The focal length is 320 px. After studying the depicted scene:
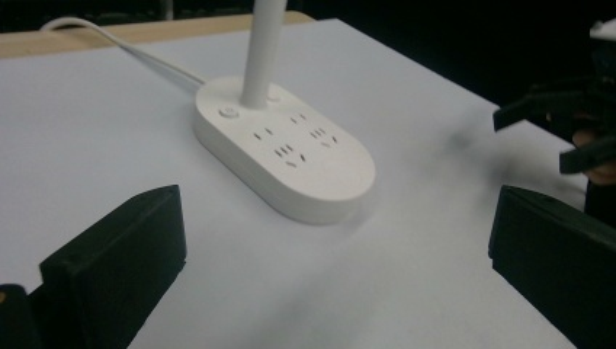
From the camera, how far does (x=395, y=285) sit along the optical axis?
0.226 m

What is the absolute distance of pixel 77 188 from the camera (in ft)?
0.702

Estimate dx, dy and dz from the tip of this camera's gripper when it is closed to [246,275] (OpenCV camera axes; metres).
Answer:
(-0.049, 0.057, 0.088)

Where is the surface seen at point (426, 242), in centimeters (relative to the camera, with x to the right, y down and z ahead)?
(9.9, 5.6, 26.5)

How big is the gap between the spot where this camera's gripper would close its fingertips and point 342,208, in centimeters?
12.5

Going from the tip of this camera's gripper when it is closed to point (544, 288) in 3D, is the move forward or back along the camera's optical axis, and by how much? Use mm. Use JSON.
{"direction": "back", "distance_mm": 42}

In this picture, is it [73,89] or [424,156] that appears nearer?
[73,89]

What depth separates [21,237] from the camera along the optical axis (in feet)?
0.598

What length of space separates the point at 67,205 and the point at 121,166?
0.045 metres

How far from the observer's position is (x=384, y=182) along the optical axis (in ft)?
1.003

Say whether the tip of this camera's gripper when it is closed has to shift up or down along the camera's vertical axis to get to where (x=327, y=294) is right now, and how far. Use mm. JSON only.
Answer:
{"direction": "down", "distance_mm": 71}

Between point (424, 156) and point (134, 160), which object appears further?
point (424, 156)

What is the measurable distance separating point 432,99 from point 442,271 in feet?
1.015

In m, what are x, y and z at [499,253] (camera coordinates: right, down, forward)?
(0.051, 0.021, 0.083)

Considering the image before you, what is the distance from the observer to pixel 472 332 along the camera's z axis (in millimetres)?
215

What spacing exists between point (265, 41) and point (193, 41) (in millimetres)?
222

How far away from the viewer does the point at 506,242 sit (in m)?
0.081

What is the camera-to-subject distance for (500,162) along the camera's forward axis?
15.55 inches

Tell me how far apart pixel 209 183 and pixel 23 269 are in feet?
0.387

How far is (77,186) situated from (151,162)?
0.168ft

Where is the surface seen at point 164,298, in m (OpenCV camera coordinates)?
(-0.082, 0.071, 0.179)

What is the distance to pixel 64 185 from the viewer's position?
0.700 ft

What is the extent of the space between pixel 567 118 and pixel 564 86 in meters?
0.035

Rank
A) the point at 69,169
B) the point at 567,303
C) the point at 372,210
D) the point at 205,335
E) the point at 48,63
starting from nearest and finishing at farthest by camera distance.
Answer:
1. the point at 567,303
2. the point at 205,335
3. the point at 69,169
4. the point at 372,210
5. the point at 48,63

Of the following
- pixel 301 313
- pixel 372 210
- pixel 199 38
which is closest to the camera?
pixel 301 313

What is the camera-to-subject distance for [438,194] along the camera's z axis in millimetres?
315

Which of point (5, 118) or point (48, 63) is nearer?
point (5, 118)
